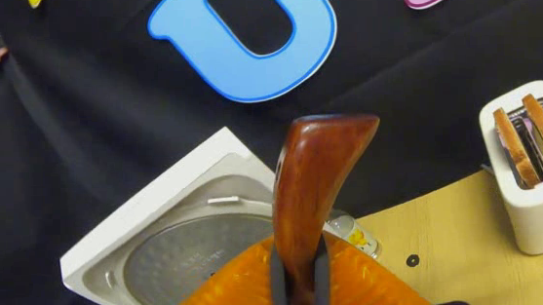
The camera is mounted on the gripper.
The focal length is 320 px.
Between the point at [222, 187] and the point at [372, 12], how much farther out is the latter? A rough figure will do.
22 cm.
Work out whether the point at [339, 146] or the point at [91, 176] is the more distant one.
The point at [91, 176].
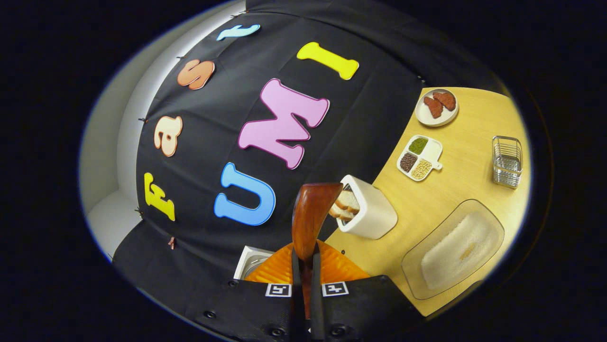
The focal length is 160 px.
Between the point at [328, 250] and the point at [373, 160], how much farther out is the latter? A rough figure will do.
56 cm.
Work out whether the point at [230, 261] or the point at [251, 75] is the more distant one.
The point at [230, 261].
